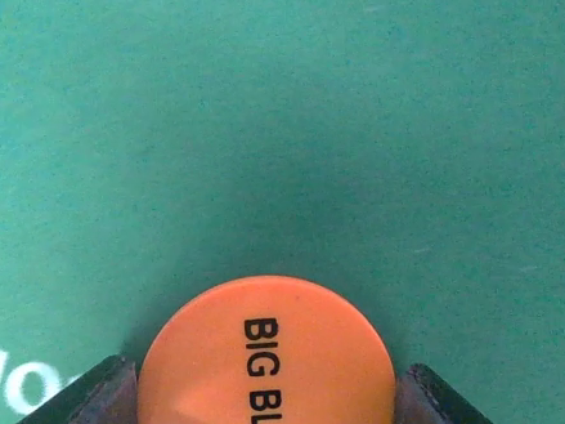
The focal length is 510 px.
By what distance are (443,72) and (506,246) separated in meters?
0.034

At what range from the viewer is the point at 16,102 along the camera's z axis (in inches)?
3.40

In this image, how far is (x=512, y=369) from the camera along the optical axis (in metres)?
0.099

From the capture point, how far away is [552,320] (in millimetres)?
98

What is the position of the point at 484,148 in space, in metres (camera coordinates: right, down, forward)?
(0.036, -0.011, 0.092)

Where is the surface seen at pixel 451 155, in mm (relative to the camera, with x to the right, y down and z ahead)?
(30, -10, 92)

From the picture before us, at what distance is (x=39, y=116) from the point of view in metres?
0.087

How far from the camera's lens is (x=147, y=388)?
0.295 ft

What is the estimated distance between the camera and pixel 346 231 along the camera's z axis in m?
0.093

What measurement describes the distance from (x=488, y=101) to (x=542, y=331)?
0.045 meters

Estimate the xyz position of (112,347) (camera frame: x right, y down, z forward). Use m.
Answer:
(-0.032, 0.026, 0.094)

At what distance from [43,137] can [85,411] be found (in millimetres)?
48

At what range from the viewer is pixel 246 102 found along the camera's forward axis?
8.8 cm

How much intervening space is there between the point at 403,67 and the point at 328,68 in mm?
13

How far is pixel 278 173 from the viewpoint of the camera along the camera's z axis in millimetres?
91

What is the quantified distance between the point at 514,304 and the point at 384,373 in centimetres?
2.8

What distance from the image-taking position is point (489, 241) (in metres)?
0.095

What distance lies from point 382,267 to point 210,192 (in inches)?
1.36
